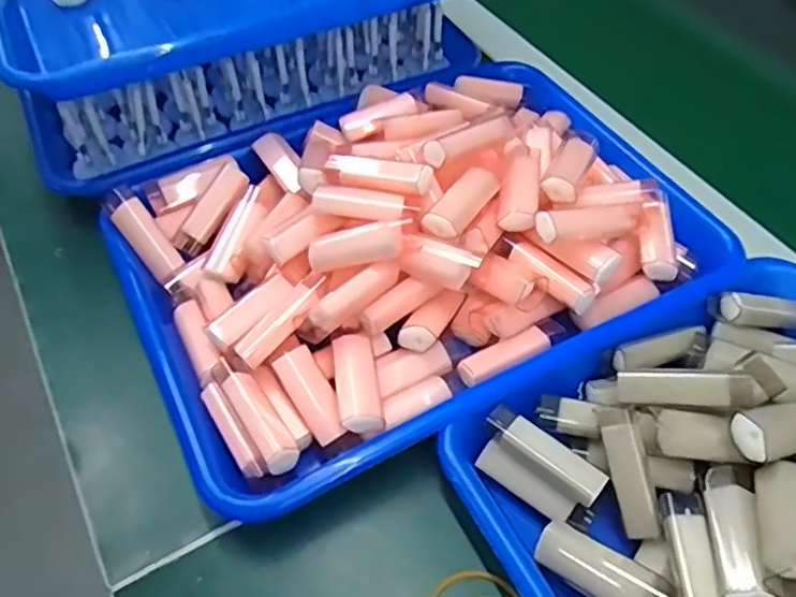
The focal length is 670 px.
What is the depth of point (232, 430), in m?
0.327
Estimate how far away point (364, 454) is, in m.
0.367
